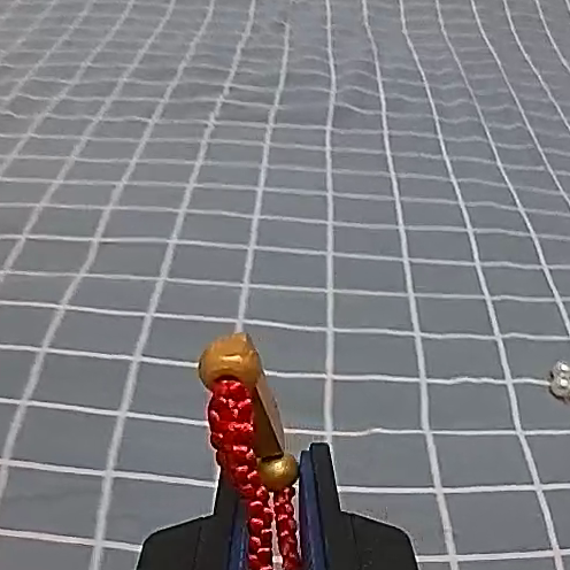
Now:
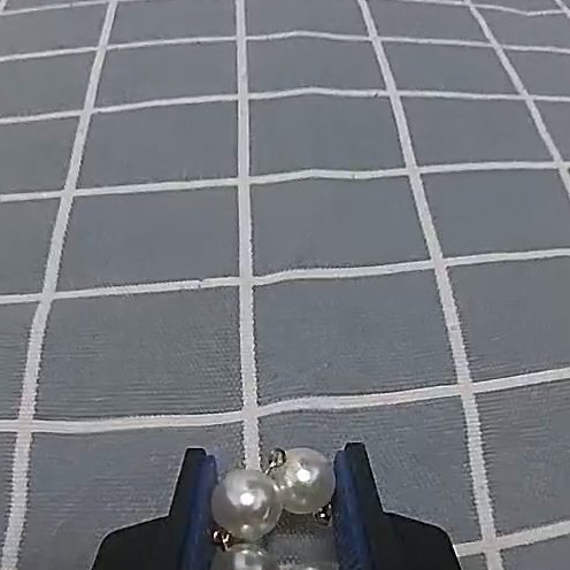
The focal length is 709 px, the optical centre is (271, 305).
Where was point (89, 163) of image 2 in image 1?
[409, 249]
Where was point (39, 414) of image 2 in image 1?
[419, 331]
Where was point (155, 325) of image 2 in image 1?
[455, 308]
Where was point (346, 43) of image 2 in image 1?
[507, 210]
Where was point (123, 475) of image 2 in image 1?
[456, 351]
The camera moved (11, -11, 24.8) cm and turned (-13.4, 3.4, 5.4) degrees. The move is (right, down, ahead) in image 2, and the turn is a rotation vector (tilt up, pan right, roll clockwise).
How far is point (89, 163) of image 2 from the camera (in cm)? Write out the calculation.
In image 1: (409, 249)
Lens distortion: too large to triangulate
Depth by eye ≈ 20.1 cm
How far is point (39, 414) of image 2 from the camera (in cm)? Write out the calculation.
In image 1: (419, 331)
Lens distortion: too large to triangulate
Depth by eye ≈ 15.1 cm
